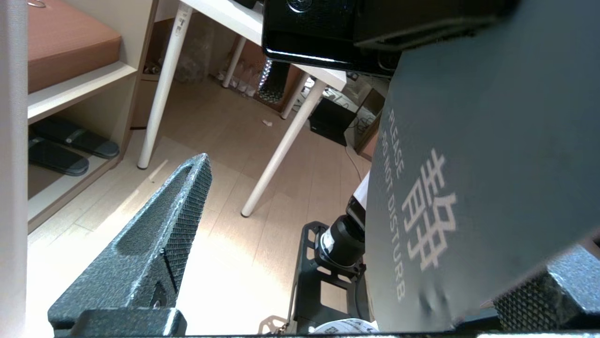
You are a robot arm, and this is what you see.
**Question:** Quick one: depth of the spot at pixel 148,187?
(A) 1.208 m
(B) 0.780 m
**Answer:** (A) 1.208 m

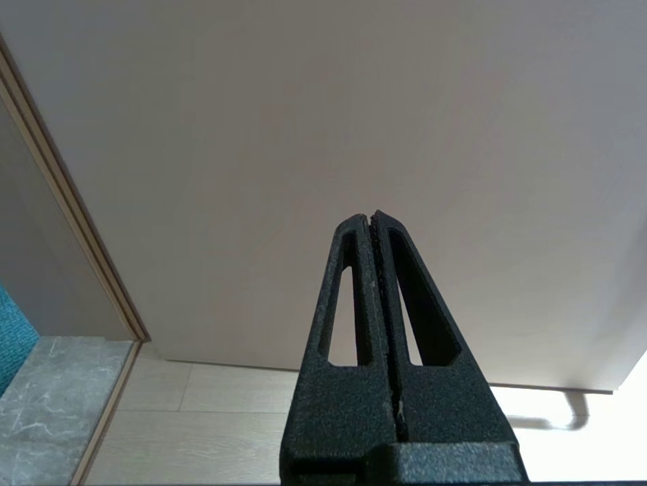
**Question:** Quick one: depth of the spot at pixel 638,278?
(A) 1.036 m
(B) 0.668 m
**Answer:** (B) 0.668 m

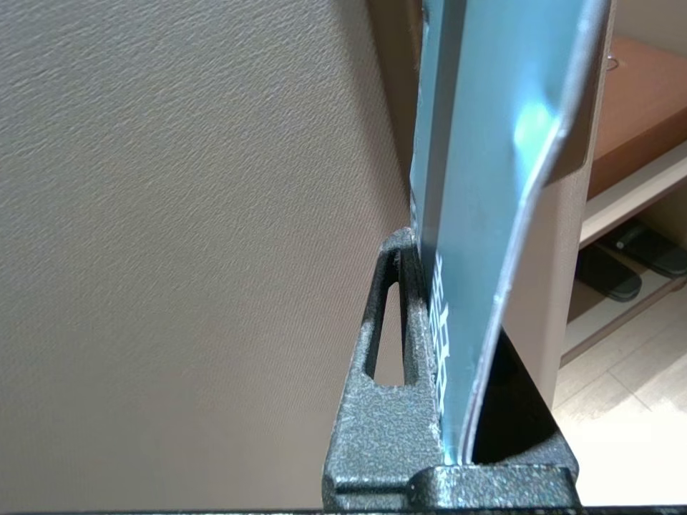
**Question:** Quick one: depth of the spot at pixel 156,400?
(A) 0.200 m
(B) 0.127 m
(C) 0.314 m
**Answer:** (A) 0.200 m

